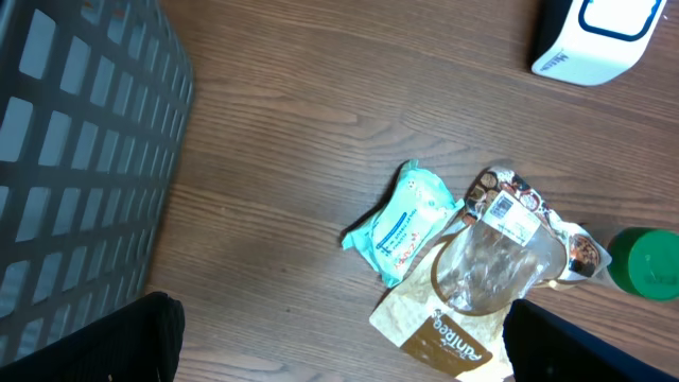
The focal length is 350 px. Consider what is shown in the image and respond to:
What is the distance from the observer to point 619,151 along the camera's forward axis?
40.8 centimetres

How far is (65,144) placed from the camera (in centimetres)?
17.5

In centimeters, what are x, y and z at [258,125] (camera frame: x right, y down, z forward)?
(-9.2, -7.4, 38.0)

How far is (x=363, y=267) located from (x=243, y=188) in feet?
0.519

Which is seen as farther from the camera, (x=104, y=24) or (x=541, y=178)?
(x=541, y=178)

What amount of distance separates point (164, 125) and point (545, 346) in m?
0.322

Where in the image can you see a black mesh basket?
(73, 159)

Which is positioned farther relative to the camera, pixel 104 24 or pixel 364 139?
pixel 364 139

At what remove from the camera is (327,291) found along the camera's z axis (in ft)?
1.245

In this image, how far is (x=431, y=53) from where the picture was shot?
15.58 inches

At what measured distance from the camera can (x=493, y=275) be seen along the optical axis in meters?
0.356

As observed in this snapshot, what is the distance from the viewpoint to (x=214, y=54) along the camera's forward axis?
1.242ft

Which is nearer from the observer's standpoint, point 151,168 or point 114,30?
point 114,30

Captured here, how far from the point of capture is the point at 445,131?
0.394 metres

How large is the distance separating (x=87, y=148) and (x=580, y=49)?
434mm

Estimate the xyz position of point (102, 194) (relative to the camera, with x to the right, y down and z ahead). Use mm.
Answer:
(-158, 1, 225)

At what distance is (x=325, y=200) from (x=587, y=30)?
0.316 m

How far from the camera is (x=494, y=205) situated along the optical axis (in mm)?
366
